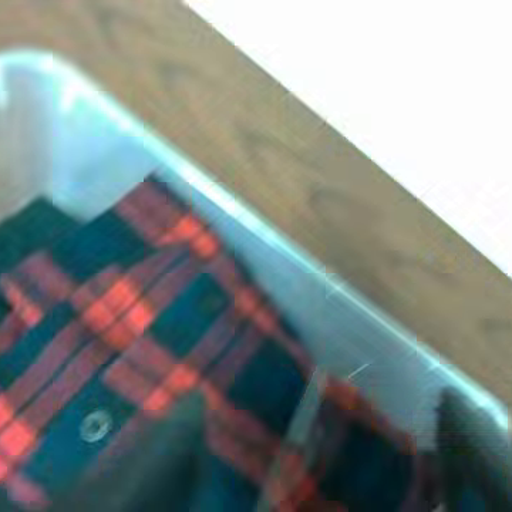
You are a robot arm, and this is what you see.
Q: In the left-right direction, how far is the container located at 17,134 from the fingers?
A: left 19.4 cm
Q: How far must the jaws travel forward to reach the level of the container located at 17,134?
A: 22.1 cm
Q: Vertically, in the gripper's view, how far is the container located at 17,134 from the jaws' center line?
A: up 2.0 cm
